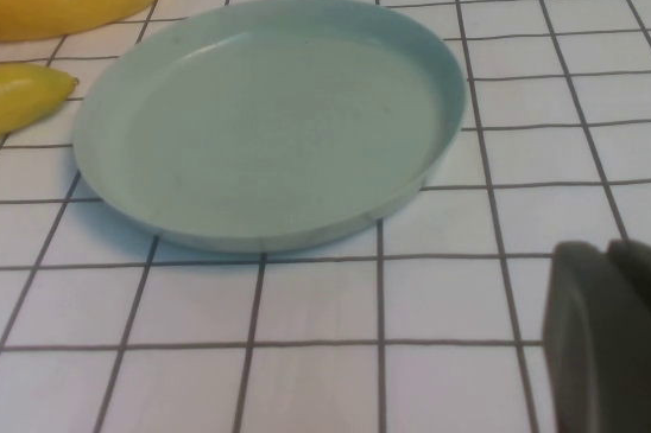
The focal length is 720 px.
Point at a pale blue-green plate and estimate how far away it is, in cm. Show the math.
Position in the image: (266, 125)
Edges: (77, 160), (464, 91)
Span in pixels = sqrt((464 - 77)**2 + (160 - 91)**2) = 393 px
True span ~ 18.8 cm
Depth = focal length * true span / span in pixels = 720 * 18.8 / 393 = 34.4 cm
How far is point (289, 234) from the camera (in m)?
0.289
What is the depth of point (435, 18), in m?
0.440
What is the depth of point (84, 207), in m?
0.339
